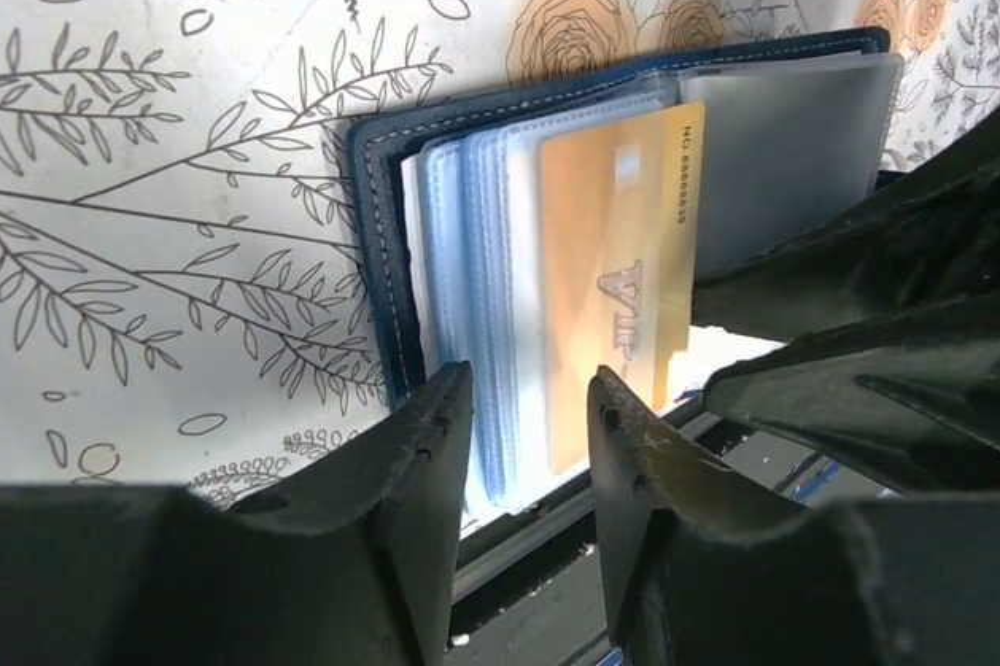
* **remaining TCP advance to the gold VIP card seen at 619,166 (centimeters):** 3.7
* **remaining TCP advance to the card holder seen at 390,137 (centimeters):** 2.1
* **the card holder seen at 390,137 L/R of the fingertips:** left
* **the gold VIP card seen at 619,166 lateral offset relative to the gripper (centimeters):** right by 2.1
